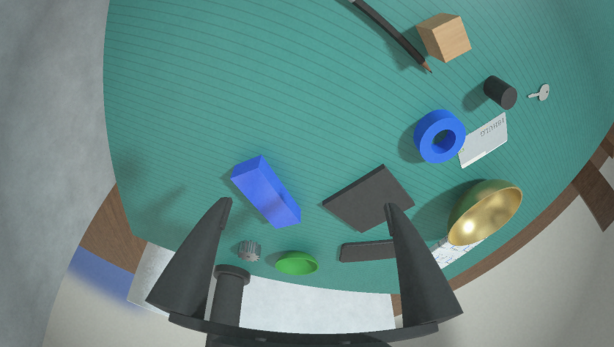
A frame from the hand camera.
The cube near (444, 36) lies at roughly 12.7 cm from the camera.
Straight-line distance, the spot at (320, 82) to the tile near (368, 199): 16.4 cm.
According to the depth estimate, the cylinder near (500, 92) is 15.3 cm from the camera.
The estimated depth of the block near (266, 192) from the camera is 25.1 cm.
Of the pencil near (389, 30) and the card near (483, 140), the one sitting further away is the card.
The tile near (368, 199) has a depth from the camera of 28.3 cm.
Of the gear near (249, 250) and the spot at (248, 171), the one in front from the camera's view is the spot at (248, 171).
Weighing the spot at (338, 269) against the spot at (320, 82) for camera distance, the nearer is the spot at (320, 82).
